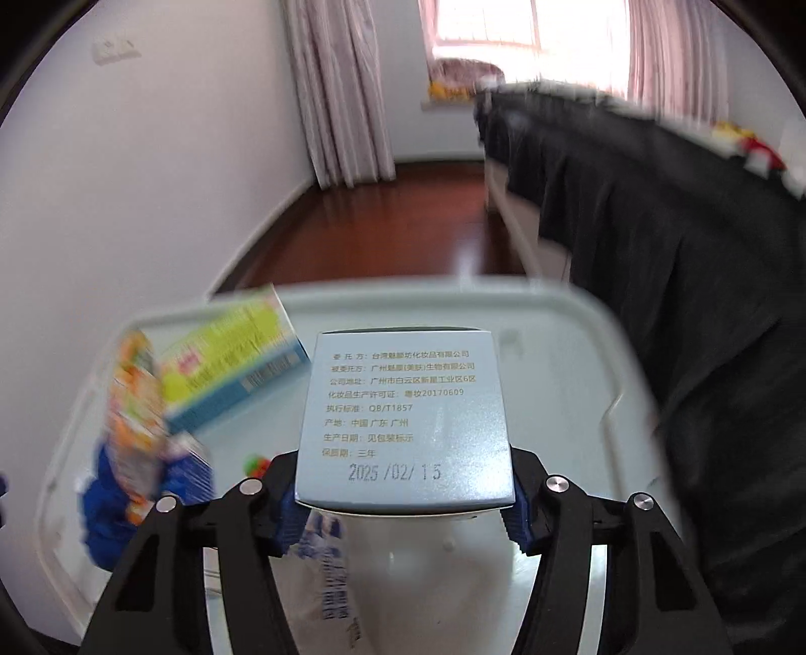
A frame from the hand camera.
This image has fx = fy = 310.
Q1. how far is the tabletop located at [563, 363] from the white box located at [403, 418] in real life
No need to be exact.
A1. Approximately 181 mm.

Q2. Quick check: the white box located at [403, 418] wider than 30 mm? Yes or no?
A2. Yes.

